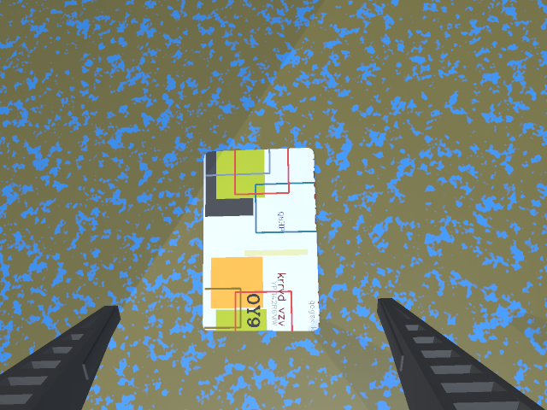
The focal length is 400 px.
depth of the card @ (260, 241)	189 mm
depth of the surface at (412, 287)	181 mm
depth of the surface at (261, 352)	182 mm
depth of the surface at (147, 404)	183 mm
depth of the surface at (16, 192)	202 mm
